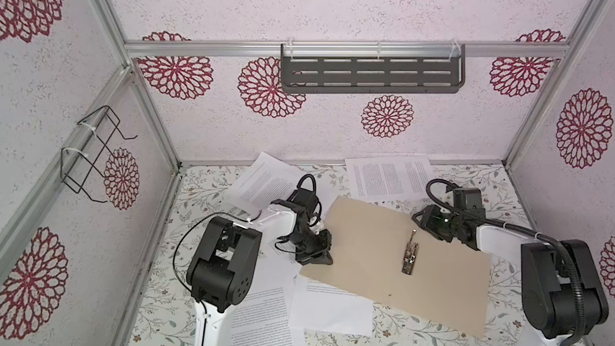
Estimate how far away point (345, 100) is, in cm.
109.6
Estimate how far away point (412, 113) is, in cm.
114.3
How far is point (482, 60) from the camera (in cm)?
99.3
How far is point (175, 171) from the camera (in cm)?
127.7
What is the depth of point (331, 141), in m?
1.23
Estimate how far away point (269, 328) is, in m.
0.87
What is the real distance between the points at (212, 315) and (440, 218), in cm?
57.8
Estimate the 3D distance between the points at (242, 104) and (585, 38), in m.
0.96
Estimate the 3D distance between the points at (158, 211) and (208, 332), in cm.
69.1
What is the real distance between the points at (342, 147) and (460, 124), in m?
0.40
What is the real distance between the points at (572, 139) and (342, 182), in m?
0.67
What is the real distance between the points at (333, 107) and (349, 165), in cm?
21.7
